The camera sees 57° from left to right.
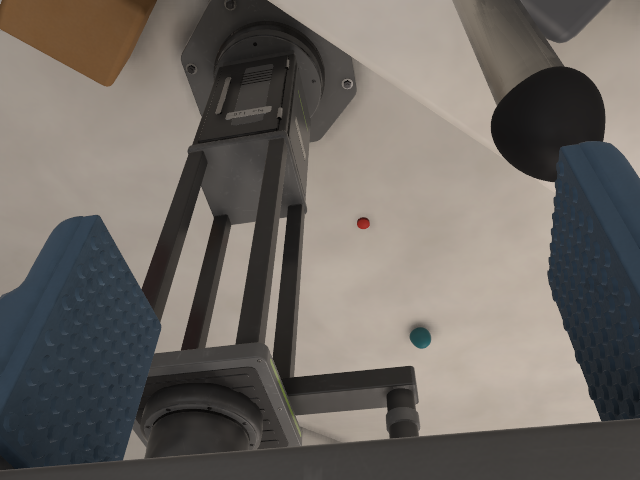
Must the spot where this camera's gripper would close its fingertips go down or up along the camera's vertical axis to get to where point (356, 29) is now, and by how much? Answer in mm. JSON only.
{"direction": "up", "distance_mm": 203}

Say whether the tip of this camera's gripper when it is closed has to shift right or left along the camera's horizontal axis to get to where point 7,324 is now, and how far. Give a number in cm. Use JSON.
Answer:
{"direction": "left", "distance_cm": 5.8}

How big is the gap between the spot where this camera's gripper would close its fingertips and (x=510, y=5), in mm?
160

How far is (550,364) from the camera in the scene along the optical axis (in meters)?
2.05

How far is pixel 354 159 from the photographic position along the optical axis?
1.51 m

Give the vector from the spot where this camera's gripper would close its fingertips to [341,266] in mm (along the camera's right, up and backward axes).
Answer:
(62, -78, -1631)

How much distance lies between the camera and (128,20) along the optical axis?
112.3 centimetres

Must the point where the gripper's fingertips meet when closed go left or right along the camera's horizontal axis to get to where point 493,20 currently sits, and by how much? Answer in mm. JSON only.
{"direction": "right", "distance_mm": 66}

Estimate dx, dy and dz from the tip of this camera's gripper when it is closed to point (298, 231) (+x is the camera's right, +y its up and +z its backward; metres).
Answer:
(-0.038, 0.016, -0.836)

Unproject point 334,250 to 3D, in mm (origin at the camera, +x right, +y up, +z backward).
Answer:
(43, -31, -1720)

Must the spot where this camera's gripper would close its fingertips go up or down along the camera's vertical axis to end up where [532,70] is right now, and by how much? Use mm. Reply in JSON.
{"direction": "up", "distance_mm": 58}

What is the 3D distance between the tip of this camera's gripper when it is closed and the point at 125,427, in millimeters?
59

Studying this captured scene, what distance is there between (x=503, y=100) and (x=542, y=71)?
1.4 centimetres

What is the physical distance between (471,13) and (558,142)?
105 millimetres

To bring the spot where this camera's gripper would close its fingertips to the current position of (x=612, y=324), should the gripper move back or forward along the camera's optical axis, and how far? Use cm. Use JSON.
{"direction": "back", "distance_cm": 3.8}

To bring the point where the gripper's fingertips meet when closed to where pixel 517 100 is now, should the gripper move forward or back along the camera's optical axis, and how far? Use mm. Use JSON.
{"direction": "forward", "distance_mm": 49}

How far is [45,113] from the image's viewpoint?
144.0 cm

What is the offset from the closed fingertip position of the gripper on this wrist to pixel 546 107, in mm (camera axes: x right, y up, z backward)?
(64, 41, -42)

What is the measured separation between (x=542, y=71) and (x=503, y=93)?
20 mm

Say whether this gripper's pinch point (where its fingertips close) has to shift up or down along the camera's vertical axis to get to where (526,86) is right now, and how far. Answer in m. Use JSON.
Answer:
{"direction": "up", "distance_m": 0.049}
